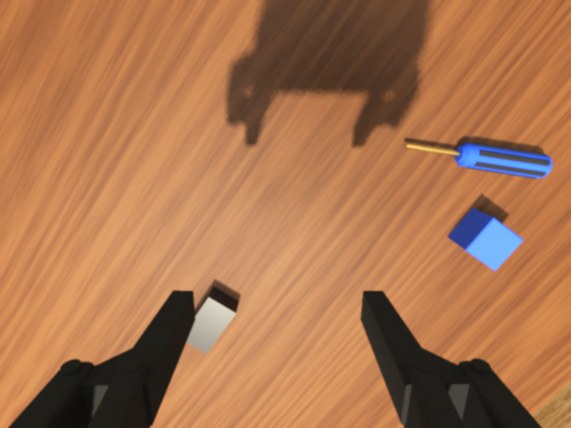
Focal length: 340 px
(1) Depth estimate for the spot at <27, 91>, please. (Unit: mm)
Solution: 237 millimetres or so.
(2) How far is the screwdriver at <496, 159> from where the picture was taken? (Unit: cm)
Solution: Around 23.5 centimetres.
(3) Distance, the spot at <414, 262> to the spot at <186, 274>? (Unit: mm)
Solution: About 185 millimetres, straight-line.
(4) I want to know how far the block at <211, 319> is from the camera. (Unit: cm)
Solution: 26.6 centimetres or so.
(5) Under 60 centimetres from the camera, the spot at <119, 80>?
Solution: Yes.
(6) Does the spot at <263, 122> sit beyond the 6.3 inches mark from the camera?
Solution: Yes.
